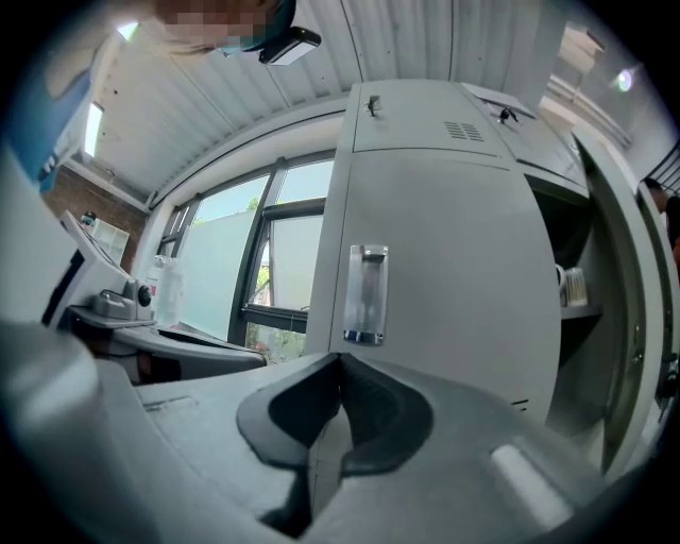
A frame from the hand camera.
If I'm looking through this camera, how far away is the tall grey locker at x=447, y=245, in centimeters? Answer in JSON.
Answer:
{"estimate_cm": 15.9}
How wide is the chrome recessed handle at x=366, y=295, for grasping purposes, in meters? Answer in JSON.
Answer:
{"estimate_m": 0.042}
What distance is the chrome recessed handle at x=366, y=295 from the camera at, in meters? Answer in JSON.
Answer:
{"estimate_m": 0.168}
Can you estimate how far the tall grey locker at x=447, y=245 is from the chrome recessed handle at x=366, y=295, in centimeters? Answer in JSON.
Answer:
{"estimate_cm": 10.8}
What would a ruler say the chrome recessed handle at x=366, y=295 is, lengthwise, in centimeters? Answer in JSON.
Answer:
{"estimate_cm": 10.8}
